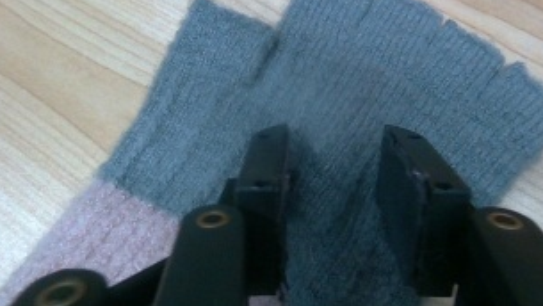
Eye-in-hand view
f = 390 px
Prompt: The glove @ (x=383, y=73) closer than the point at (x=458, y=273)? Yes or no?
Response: no

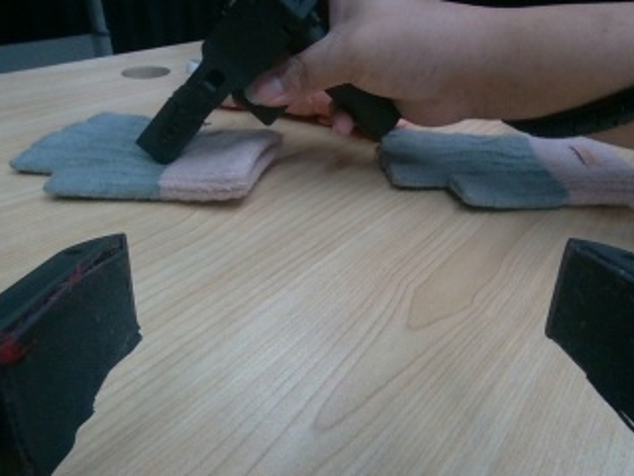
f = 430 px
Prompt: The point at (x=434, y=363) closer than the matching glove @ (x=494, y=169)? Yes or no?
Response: yes

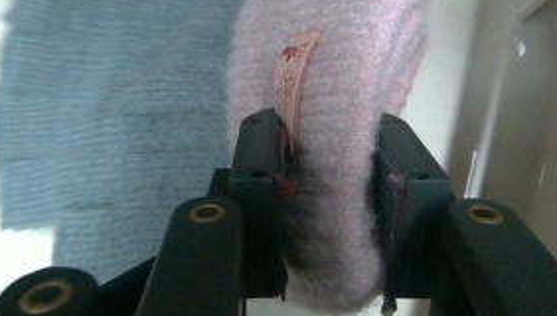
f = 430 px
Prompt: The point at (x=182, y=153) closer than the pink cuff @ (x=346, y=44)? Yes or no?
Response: no

